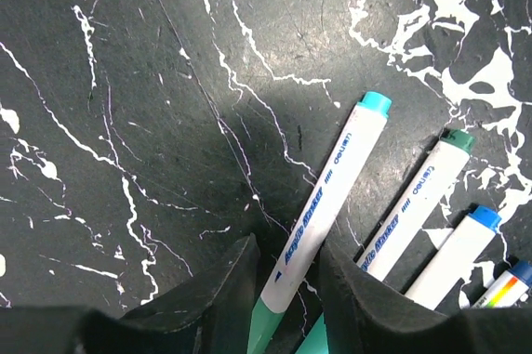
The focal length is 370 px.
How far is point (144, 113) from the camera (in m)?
0.136
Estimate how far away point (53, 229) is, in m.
0.145
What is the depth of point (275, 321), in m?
0.150
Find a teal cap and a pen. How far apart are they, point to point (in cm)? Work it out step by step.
Teal cap: pixel (377, 102), depth ≈ 12.9 cm
Pen: pixel (366, 121), depth ≈ 13.1 cm
Gap in the image plane ≈ 0.7 cm
Depth gap = 13.1 - 12.9 = 0.2 cm
Total distance = √(gap in the image plane² + depth gap²) = √(0.7² + 0.2²) = 0.7 cm
